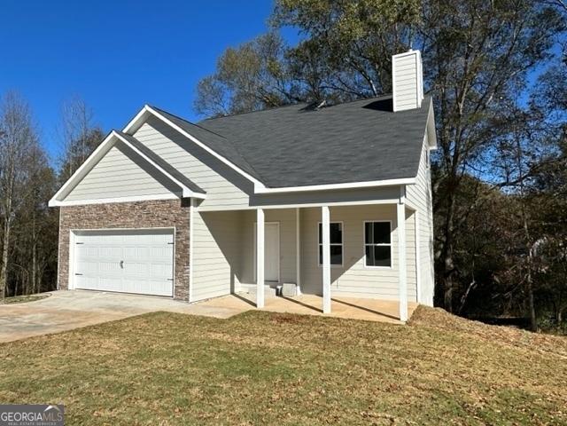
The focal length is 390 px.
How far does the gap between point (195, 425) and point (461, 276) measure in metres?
17.6

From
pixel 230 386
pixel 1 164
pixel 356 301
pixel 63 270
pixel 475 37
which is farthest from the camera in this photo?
pixel 1 164

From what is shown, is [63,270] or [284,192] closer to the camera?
[284,192]

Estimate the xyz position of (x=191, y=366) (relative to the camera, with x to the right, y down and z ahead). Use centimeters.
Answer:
(-129, 216, 553)

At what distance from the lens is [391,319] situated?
28.0 feet

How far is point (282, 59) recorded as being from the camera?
77.8 ft

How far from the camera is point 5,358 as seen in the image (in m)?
5.93

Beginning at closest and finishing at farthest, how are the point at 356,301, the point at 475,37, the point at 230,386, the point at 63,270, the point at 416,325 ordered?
the point at 230,386
the point at 416,325
the point at 356,301
the point at 63,270
the point at 475,37

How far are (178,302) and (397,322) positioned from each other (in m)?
5.76

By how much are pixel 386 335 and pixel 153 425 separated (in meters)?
4.70

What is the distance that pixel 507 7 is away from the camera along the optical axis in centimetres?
1605

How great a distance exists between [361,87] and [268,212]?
12284 millimetres

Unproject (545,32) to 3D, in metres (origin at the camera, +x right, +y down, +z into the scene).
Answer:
(11.01, -7.58, 16.56)

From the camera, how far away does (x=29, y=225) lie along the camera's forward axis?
21.7 meters

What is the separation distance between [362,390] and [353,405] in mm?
445

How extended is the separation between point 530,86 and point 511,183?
432cm

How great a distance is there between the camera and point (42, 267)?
2417 centimetres

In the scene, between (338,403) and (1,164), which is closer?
(338,403)

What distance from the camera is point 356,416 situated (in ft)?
13.3

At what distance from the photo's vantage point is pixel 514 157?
16625 millimetres

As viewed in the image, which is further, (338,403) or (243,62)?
(243,62)

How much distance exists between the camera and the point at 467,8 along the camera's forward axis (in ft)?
54.0

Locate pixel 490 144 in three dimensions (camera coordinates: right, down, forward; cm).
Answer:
(900, -299, 1714)
